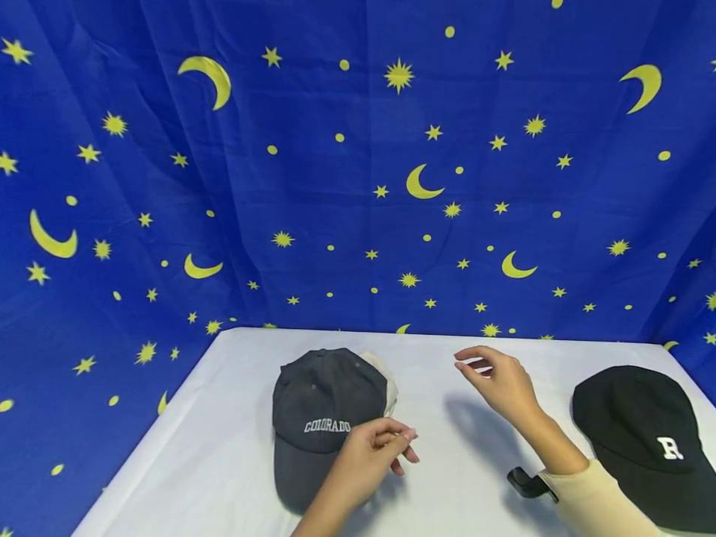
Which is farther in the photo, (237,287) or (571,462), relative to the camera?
(237,287)

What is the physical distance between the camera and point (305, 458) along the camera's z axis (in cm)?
52.7

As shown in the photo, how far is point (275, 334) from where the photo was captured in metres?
0.83

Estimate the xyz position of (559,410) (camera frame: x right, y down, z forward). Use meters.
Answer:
(0.358, 0.281, 0.590)

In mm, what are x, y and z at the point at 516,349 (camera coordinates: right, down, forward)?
(344, 196, 731)

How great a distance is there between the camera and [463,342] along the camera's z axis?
78.8 centimetres

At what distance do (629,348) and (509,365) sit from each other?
0.44 meters

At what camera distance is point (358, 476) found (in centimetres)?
40.8

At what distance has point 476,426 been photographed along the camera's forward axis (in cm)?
59.1

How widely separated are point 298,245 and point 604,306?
25.34 inches

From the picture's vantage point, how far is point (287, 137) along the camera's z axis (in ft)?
1.87

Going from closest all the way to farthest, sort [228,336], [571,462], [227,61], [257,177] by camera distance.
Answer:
[571,462], [227,61], [257,177], [228,336]

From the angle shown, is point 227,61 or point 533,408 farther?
point 227,61

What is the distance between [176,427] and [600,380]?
73.3 centimetres

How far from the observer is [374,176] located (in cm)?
59.6

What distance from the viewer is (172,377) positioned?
26.87 inches

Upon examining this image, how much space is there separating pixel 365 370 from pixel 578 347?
0.48 meters

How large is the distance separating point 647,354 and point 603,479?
45.2 cm

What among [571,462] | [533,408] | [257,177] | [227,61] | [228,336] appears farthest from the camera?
[228,336]

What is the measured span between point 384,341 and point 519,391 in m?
0.37

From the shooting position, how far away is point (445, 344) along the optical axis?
78.8 cm

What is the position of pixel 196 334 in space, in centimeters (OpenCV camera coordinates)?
(-32.7, 15.0, 76.6)

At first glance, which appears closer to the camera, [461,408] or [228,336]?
[461,408]
